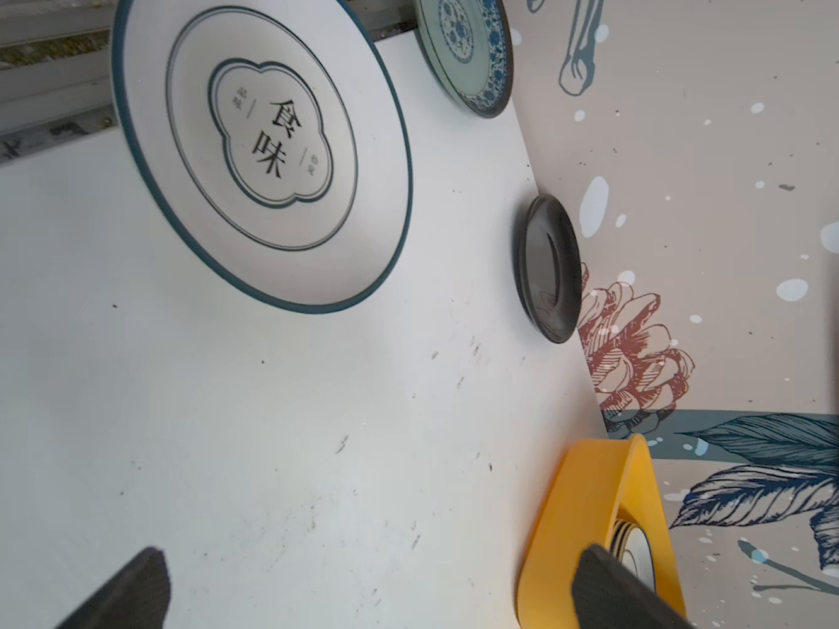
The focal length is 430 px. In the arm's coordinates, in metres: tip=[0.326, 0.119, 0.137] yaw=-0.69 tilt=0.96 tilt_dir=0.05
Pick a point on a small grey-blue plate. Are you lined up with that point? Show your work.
Small grey-blue plate: pixel (464, 26)
Going straight down, the gripper lands at: (148, 480)
Gap right in the picture ≈ 0.239 m
Gap up in the picture ≈ 0.329 m
Picture right, in the arm's axes = (cos(yaw), sin(yaw)) = (cos(-0.69), sin(-0.69)) = (0.771, -0.637)
Picture up, in the arm's axes = (-sin(yaw), cos(yaw)) = (0.637, 0.771)
Move = gap right × picture right + gap up × picture up = 0.239 × (0.771, -0.637) + 0.329 × (0.637, 0.771) = (0.394, 0.101) m
New position = tip + move = (0.326, 0.119) + (0.394, 0.101) = (0.720, 0.220) m
Distance to move = √(0.394² + 0.101²) = 0.407 m
Lined up (within 0.02 m)? 0.407 ≥ 0.02, so no
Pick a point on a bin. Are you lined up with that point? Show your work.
Bin: pixel (590, 512)
Going straight down, the gripper lands at: (148, 480)
Gap right in the picture ≈ 0.369 m
Gap up in the picture ≈ -0.077 m
Picture right, in the arm's axes = (cos(yaw), sin(yaw)) = (cos(-0.69), sin(-0.69)) = (0.771, -0.637)
Picture up, in the arm's axes = (-sin(yaw), cos(yaw)) = (0.637, 0.771)
Move = gap right × picture right + gap up × picture up = 0.369 × (0.771, -0.637) + (-0.077) × (0.637, 0.771) = (0.235, -0.294) m
New position = tip + move = (0.326, 0.119) + (0.235, -0.294) = (0.561, -0.175) m
Distance to move = √(0.235² + (-0.294)²) = 0.376 m
Lined up (within 0.02 m)? 0.376 ≥ 0.02, so no
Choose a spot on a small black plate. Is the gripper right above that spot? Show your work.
Small black plate: pixel (548, 268)
Going straight down, the gripper lands at: (148, 480)
Gap right in the picture ≈ 0.407 m
Gap up in the picture ≈ 0.154 m
Picture right, in the arm's axes = (cos(yaw), sin(yaw)) = (cos(-0.69), sin(-0.69)) = (0.771, -0.637)
Picture up, in the arm's axes = (-sin(yaw), cos(yaw)) = (0.637, 0.771)
Move = gap right × picture right + gap up × picture up = 0.407 × (0.771, -0.637) + 0.154 × (0.637, 0.771) = (0.412, -0.141) m
New position = tip + move = (0.326, 0.119) + (0.412, -0.141) = (0.738, -0.022) m
Distance to move = √(0.412² + (-0.141)²) = 0.435 m
Lined up (within 0.02 m)? 0.435 ≥ 0.02, so no
